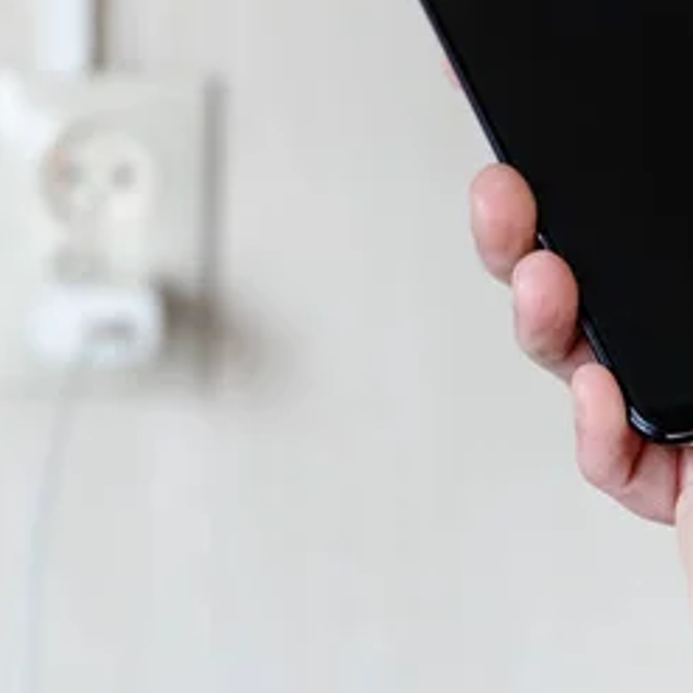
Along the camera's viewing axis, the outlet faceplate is 118 centimetres out.
